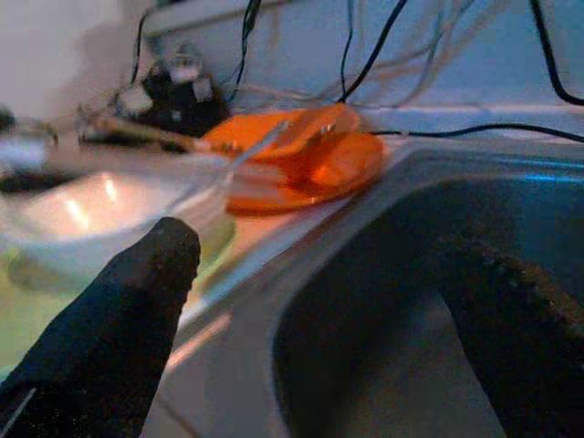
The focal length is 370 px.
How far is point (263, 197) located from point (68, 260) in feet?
0.61

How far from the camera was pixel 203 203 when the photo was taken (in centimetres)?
23.0

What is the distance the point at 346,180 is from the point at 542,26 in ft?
0.73

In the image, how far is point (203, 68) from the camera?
678mm

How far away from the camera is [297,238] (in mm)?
308

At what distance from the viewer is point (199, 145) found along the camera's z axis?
371mm

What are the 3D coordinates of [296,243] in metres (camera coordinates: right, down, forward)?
(0.004, 0.022, 0.302)

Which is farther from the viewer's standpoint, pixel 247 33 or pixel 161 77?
pixel 161 77

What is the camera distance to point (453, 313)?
9.0cm

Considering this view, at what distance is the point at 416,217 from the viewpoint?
35.5 cm

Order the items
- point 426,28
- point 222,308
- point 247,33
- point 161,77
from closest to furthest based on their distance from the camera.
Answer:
point 222,308
point 426,28
point 247,33
point 161,77

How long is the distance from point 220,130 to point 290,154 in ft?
0.52

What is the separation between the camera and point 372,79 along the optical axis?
1.570 feet

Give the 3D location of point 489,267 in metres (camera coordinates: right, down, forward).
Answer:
(0.043, 0.011, 0.078)

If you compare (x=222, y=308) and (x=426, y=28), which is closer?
(x=222, y=308)

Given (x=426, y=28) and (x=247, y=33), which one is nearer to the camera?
(x=426, y=28)

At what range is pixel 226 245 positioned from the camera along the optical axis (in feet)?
0.93

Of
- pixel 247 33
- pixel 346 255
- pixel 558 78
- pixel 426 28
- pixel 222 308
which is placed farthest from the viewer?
pixel 247 33

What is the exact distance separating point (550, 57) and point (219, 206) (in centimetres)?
33.5

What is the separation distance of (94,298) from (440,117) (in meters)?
0.47

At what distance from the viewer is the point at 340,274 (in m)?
0.29

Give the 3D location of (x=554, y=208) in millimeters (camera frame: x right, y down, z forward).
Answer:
(243, -8, 334)

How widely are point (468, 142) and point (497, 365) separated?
396 mm
